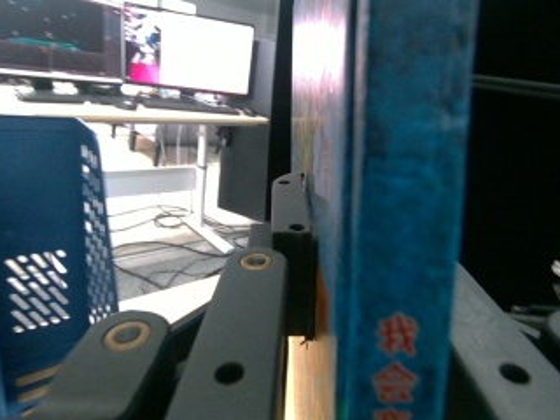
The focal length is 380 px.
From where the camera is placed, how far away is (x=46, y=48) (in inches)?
62.05

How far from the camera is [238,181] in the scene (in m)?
2.215

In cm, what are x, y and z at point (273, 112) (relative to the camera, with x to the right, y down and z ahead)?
(-2.7, -46.4, 182.2)

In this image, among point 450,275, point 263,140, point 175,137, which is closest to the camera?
point 450,275

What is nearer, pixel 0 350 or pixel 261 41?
pixel 0 350

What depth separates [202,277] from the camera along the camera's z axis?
1824 millimetres

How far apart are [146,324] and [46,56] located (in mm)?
1897

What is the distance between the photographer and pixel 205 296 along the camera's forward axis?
593 mm

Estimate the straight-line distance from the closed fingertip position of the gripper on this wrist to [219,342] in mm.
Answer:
61

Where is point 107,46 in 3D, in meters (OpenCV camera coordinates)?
(-0.787, -0.750, 1.769)

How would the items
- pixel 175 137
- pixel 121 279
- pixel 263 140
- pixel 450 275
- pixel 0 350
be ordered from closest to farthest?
pixel 450 275 → pixel 0 350 → pixel 121 279 → pixel 263 140 → pixel 175 137

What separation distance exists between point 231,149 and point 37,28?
1.023m

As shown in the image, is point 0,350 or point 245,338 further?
point 0,350

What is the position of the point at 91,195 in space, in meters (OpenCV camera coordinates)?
(-0.180, -0.014, 0.372)

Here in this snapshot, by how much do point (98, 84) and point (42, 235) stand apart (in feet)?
5.402

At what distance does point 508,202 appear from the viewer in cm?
127.8

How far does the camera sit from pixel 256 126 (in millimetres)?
1993

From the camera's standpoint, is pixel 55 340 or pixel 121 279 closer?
pixel 55 340

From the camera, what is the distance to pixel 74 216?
1.269 feet

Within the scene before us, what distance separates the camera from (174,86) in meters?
1.952

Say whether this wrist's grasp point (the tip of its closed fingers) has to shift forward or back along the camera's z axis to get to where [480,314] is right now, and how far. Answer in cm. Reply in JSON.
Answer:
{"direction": "back", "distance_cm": 5.0}

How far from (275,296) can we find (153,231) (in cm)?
226.0

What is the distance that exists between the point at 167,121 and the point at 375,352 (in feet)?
5.478

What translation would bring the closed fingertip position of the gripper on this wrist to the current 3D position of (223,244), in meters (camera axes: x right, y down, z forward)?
(-0.327, 0.187, 2.016)

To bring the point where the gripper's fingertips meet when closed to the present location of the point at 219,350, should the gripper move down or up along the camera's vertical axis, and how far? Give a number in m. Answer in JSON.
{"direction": "down", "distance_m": 0.019}

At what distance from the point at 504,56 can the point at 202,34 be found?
54.00 inches

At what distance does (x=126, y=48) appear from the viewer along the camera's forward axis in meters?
1.825
